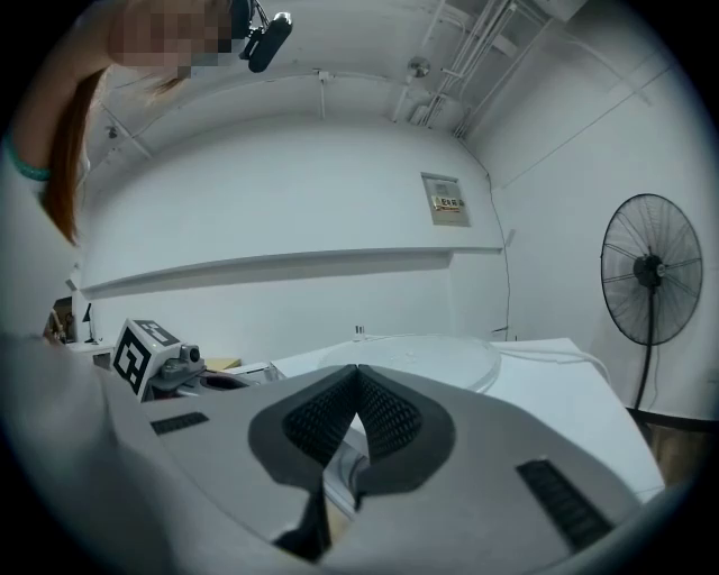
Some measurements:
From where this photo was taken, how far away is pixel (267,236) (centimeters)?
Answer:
109.7
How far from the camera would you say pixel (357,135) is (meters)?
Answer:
1.330
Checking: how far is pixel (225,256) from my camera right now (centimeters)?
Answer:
103.1
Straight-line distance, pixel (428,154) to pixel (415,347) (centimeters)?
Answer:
192.7
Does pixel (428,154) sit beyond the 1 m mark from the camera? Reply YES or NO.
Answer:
YES
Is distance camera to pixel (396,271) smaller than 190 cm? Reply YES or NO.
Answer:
YES
